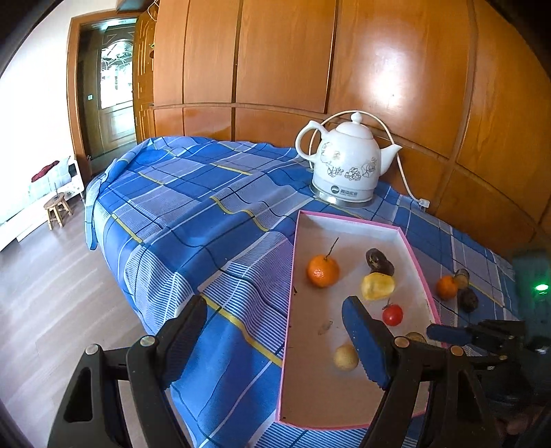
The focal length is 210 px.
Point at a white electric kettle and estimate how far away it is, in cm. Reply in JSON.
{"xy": [349, 159], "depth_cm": 37.7}
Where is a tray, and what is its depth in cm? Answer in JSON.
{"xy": [318, 395], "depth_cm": 15.7}
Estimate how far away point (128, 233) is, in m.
0.319
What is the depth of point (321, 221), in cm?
35.0
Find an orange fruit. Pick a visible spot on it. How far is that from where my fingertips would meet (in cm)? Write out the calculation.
Where the fingertips would meet: pixel (273, 295), depth ≈ 13.1 cm
Orange fruit: pixel (322, 270), depth ≈ 24.4 cm
Ahead = object depth - fingertip depth = 24.4 - 13.1 = 11.3 cm
Right of the fingertips ≈ 5.7 cm
Down from the fingertips ≈ 0.0 cm
Total distance = √(ahead² + right² + down²) = √(11.3² + 5.7² + 0.0²) = 12.7 cm
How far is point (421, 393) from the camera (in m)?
0.144
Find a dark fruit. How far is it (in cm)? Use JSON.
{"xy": [375, 258], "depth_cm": 25.9}
